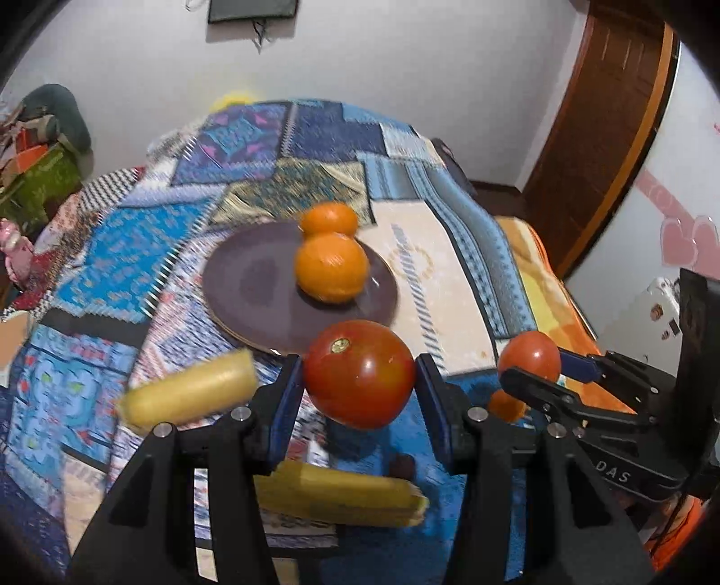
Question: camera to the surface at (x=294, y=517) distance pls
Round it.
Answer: About 13cm from the camera.

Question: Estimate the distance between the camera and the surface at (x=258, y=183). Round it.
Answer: That's 42cm.

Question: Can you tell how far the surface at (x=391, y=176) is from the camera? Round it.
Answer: I'd estimate 48cm.

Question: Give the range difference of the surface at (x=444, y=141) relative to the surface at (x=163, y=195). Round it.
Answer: My estimate is 117cm.

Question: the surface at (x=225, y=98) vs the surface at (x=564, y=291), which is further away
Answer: The surface at (x=225, y=98) is the more distant one.

